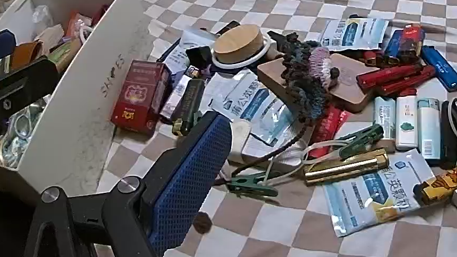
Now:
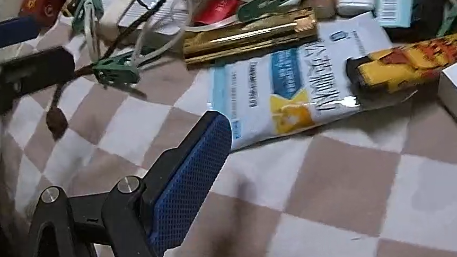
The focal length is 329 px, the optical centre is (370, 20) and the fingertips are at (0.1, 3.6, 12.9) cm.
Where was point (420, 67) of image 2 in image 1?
[450, 187]
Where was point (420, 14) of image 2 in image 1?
[446, 152]
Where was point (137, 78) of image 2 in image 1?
[276, 194]
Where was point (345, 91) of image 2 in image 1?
[412, 199]
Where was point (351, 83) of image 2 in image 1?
[416, 196]
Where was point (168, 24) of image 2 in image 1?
[289, 157]
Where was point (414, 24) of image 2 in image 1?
[443, 158]
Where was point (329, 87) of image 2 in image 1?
[403, 196]
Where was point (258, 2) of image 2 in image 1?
[352, 145]
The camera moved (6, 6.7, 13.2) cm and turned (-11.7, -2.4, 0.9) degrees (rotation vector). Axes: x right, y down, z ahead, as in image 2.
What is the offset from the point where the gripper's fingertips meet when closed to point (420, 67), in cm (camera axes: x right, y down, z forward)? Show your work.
In image 1: (450, 187)
Lens distortion: too large to triangulate
Estimated depth ≈ 13.9 cm
Right of the camera = (x - centre x) · depth / focal length = (420 - 370) · 13.9 / 329 = 2.1 cm
Down from the camera = (y - centre y) · depth / focal length = (67 - 20) · 13.9 / 329 = 2.0 cm
From the fingertips = (right, down, depth) - fingertips = (2.1, 2.0, 13.9) - (0.1, 3.6, 12.9) = (2.0, -1.6, 1.0) cm
Between the fingers? maybe
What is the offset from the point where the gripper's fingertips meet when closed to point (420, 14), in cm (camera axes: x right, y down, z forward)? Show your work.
In image 1: (446, 152)
Lens distortion: too large to triangulate
Estimated depth ≈ 17.4 cm
Right of the camera = (x - centre x) · depth / focal length = (420 - 370) · 17.4 / 329 = 2.6 cm
Down from the camera = (y - centre y) · depth / focal length = (14 - 20) · 17.4 / 329 = -0.3 cm
From the fingertips = (right, down, depth) - fingertips = (2.6, -0.3, 17.4) - (0.1, 3.6, 12.9) = (2.5, -3.9, 4.5) cm
Between the fingers? no
